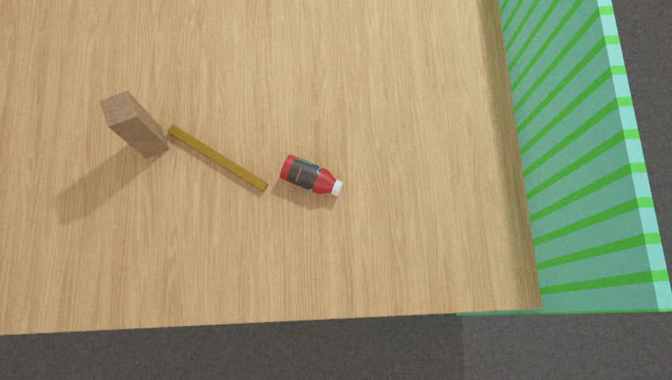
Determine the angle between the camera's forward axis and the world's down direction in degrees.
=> 14 deg
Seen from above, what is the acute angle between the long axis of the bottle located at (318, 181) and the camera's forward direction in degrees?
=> 66 deg
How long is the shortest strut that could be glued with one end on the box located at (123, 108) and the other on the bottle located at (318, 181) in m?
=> 0.244m
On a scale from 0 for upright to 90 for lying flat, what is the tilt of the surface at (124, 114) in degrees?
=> 90 deg
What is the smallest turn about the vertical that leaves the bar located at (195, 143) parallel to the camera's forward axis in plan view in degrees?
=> 57 deg
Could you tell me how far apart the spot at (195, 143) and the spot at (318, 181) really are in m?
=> 0.272m
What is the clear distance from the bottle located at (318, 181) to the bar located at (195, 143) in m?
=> 0.028m
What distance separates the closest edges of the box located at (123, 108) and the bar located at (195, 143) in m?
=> 0.011m
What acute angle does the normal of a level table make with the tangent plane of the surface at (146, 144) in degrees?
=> 0 deg
